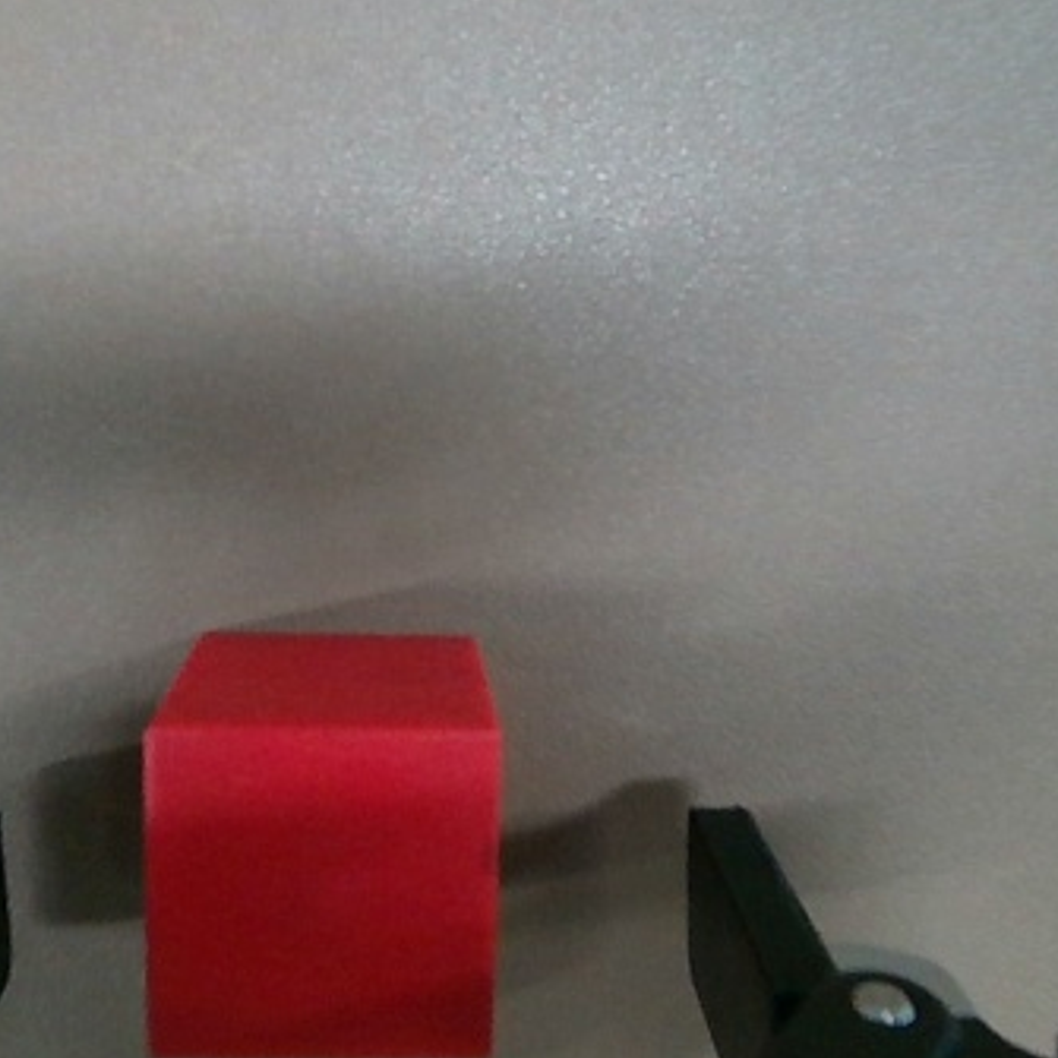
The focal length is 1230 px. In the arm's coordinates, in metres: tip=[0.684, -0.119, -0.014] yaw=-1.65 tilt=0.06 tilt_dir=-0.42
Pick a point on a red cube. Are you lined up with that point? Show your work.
Red cube: at (326, 769)
Spot straight below the gripper: (347, 838)
Offset right in the image ≈ 0.000 m
Offset up in the image ≈ 0.024 m
Image right, in the arm's axes = (cos(yaw), sin(yaw)) = (cos(-1.65), sin(-1.65)) = (-0.079, -0.997)
Image up, in the arm's axes = (-sin(yaw), cos(yaw)) = (0.997, -0.079)
Move = offset right × image right + offset up × image up = 0.000 × (-0.079, -0.997) + 0.024 × (0.997, -0.079) = (0.024, -0.002) m
New position = tip + move = (0.684, -0.119) + (0.024, -0.002) = (0.708, -0.121) m
Length of the move = √(0.024² + (-0.002)²) = 0.024 m
Lined up (within 0.02 m)? 0.024 ≥ 0.02, so no
